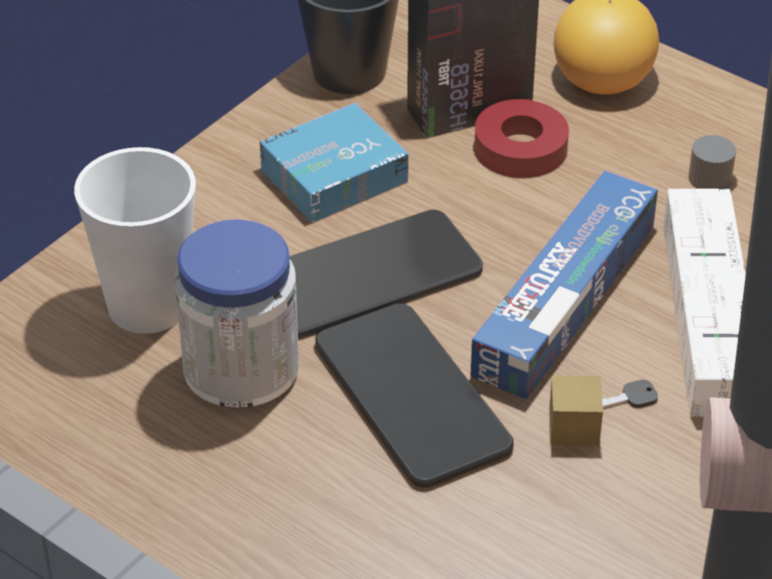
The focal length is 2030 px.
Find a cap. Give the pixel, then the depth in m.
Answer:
(712, 163), 1.494 m

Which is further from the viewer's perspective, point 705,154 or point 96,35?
point 96,35

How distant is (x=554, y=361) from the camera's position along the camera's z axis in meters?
1.38

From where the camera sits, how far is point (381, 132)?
151.9cm

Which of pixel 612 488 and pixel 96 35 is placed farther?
pixel 96 35

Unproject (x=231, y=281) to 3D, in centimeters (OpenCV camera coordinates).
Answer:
(-9.7, -0.5, 128.4)

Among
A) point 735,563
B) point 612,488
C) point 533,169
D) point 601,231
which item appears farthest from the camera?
point 533,169

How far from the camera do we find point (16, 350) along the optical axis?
139.1 cm

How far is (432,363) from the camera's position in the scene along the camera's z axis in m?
1.37

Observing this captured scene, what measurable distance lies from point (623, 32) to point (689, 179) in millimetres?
125

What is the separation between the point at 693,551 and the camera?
1263 mm

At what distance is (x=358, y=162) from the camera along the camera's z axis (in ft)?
4.90

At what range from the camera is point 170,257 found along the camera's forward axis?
1356 mm

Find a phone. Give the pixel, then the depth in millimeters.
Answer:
(414, 395), 1349 millimeters

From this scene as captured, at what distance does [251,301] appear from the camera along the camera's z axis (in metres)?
1.29

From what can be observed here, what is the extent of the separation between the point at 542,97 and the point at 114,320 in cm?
40.2

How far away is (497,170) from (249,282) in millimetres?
309

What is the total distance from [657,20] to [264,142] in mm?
1674

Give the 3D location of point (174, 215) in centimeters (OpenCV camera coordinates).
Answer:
(-13.8, -4.9, 132.9)
